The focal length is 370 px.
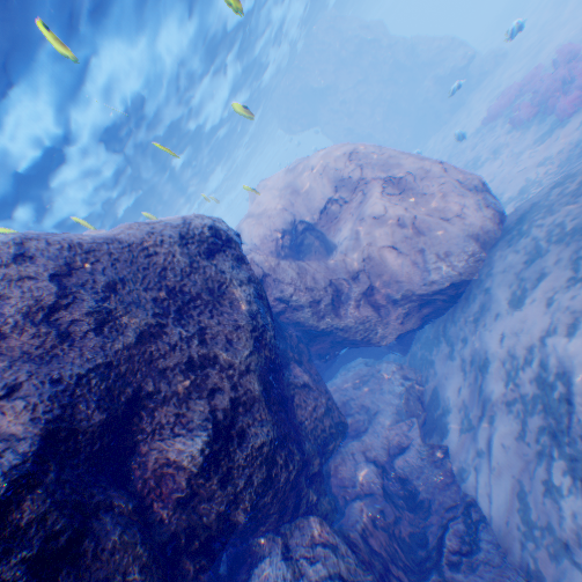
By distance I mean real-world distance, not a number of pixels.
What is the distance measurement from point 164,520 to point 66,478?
44.7 inches

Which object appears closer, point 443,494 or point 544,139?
point 443,494

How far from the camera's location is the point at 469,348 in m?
7.29

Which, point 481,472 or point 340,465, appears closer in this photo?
point 481,472

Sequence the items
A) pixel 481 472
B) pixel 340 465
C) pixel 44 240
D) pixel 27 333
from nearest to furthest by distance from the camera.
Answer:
pixel 27 333 < pixel 44 240 < pixel 481 472 < pixel 340 465

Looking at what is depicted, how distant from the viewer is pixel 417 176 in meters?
9.63

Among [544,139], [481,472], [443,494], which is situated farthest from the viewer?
[544,139]

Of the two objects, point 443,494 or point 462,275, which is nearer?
point 443,494

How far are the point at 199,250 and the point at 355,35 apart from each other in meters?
32.9

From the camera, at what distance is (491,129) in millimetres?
19587

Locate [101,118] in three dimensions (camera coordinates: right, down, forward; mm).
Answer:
(-6703, -5997, 13199)

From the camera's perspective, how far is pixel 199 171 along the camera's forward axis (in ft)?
94.8

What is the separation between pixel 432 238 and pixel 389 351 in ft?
14.1

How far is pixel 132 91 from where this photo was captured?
14.0 meters

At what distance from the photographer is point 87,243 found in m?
4.61

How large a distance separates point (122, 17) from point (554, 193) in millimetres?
12236

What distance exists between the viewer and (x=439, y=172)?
9562mm

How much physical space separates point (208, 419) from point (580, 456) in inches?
170

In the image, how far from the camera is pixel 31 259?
4.03 meters

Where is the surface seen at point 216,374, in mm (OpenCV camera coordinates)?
(-957, 1085, 4637)

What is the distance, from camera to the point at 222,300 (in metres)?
5.32

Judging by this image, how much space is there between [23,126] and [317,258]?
890cm

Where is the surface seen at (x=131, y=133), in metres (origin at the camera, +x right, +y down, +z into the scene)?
(-6.74, -6.53, 15.77)
